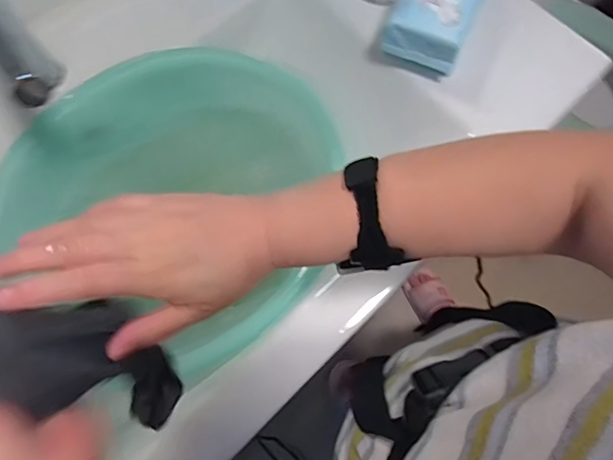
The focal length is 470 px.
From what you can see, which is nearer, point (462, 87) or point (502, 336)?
point (502, 336)

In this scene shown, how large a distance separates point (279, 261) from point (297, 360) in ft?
0.643

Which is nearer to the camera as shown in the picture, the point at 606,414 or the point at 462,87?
the point at 606,414

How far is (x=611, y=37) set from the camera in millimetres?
1071

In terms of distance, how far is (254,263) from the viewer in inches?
12.63

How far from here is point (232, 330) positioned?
1.677 ft

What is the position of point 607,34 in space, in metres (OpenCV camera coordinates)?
(0.750, -0.485, 1.073)

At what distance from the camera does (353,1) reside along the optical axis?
55.7cm

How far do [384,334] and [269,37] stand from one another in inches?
36.21

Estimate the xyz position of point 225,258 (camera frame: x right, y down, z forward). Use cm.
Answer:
(-5.1, 1.8, 31.6)

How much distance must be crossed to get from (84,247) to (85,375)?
0.254 ft

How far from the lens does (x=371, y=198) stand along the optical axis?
0.985 ft

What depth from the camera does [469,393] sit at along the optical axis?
300 millimetres

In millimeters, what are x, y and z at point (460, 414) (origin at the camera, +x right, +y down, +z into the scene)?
(95, 111, 292)

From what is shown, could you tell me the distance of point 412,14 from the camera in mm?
476

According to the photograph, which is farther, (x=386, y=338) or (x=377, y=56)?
(x=386, y=338)

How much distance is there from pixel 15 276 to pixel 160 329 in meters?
0.084

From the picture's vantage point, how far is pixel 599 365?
0.213 m

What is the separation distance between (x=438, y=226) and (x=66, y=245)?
22.8cm

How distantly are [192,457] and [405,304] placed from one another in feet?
3.188

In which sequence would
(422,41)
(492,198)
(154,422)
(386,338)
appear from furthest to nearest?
(386,338), (422,41), (154,422), (492,198)

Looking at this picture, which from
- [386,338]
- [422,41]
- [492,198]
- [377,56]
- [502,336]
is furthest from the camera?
[386,338]

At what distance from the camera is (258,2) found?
1.977 feet
